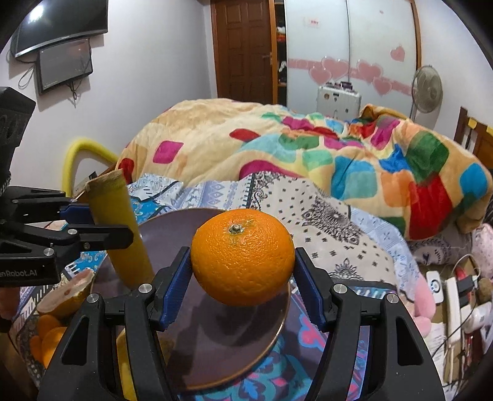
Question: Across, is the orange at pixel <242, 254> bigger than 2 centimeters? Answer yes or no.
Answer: Yes

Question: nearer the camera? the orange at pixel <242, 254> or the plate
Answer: The orange

